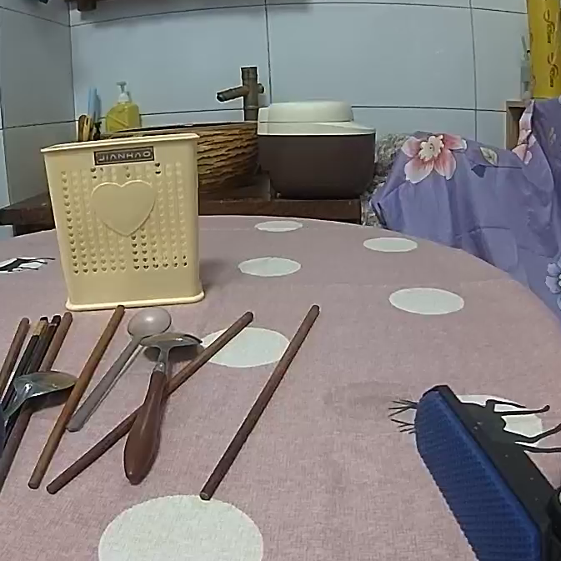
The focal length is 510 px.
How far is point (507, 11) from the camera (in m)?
1.186
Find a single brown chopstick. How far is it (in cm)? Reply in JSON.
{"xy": [262, 399], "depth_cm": 31.1}
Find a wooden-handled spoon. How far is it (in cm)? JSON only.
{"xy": [152, 408], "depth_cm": 29.1}
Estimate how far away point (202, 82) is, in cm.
141.5
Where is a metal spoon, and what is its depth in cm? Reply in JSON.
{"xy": [39, 388], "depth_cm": 31.2}
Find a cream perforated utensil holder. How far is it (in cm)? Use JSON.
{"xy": [132, 227], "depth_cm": 46.3}
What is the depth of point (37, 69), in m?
1.272
